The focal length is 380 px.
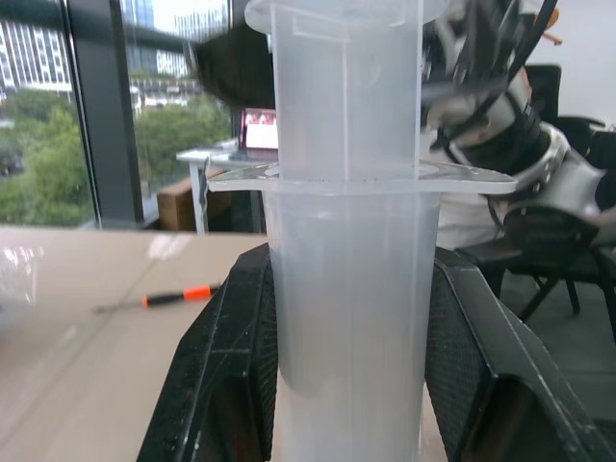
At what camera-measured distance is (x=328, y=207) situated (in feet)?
0.238

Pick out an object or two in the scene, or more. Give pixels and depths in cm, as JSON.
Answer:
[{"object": "orange-handled screwdriver", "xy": [161, 298], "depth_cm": 45.8}]

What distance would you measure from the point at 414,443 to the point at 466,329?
46 mm

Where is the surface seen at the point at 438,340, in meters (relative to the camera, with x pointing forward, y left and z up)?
(0.075, -0.026, -0.022)

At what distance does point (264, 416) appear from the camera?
0.067 m

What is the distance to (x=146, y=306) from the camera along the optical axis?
45.4cm

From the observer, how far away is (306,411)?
86 millimetres

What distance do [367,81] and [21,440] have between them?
36.3cm

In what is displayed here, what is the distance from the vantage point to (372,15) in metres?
0.072

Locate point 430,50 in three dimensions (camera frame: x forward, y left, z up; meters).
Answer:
(0.211, -0.068, 0.102)

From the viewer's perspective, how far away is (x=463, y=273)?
0.076 metres

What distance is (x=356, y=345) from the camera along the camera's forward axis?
0.264 feet

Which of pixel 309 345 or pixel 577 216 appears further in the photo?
pixel 577 216

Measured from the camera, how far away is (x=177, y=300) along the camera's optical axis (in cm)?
46.8

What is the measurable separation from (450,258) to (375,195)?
25 millimetres

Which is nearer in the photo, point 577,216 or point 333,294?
point 333,294

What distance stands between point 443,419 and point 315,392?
2.8 cm

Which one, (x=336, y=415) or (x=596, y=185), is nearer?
(x=336, y=415)
